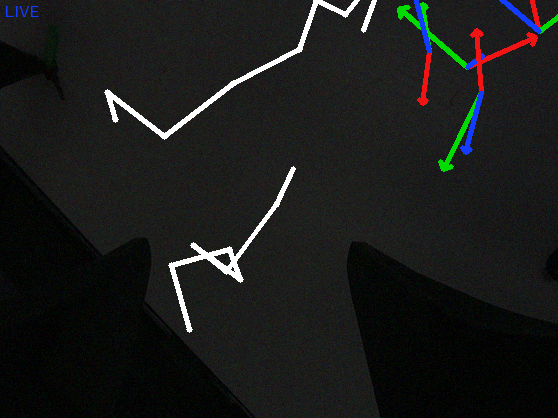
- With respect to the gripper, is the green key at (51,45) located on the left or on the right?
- My answer: left.
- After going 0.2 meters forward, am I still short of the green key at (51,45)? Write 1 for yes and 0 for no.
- 1
